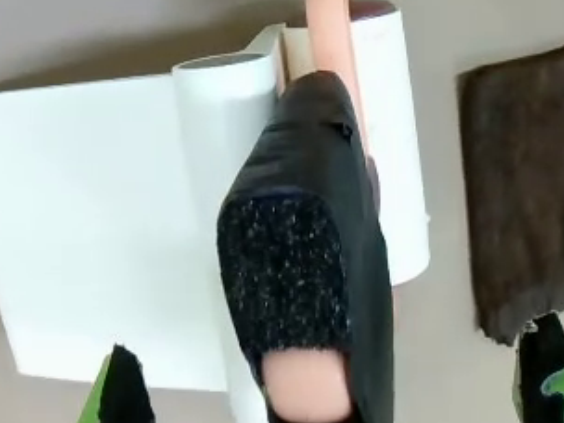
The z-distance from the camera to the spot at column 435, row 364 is 0.37 m.
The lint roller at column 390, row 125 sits 0.23 m from the camera.
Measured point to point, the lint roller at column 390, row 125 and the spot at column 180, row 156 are 0.08 m apart.
